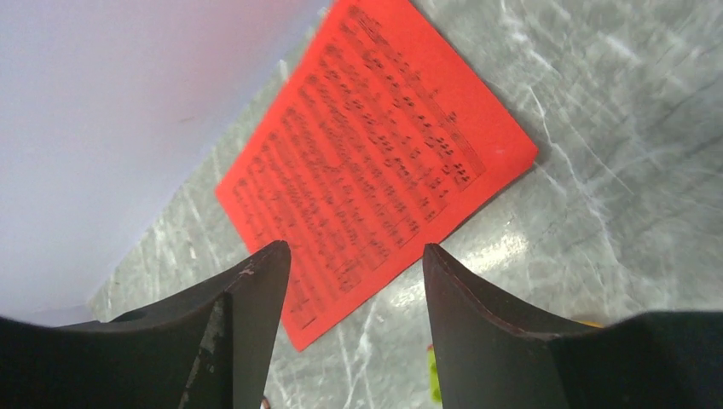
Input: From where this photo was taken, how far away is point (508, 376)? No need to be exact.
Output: ~6 cm
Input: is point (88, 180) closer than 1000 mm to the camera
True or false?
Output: True
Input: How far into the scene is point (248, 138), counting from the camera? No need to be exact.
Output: ~40 cm
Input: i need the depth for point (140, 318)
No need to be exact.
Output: ~7 cm
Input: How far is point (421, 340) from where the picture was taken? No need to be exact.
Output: ~28 cm
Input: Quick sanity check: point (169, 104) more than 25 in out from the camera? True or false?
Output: False
